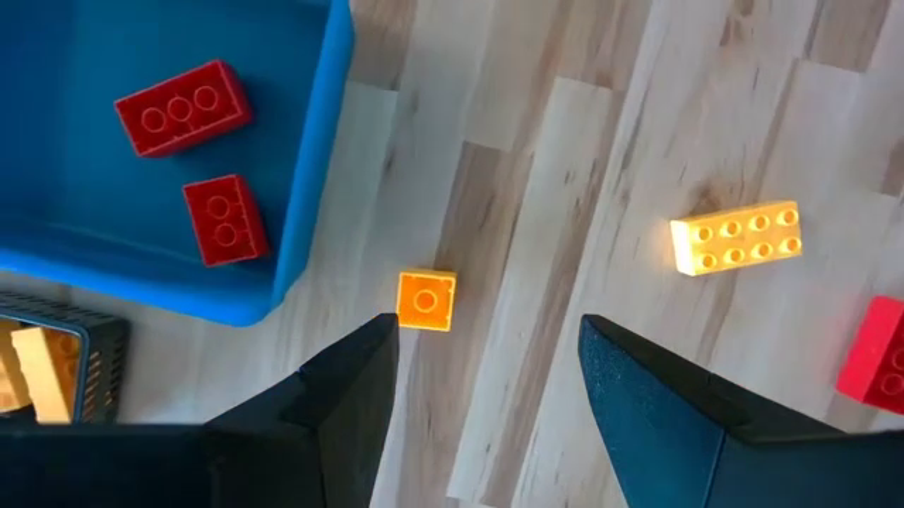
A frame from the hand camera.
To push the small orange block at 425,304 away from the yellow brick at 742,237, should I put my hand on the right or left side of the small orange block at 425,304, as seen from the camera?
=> right
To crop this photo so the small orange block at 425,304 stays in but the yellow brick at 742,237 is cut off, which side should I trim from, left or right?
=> right
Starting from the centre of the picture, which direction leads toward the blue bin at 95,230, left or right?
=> left
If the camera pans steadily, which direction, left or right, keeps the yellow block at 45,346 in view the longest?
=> left
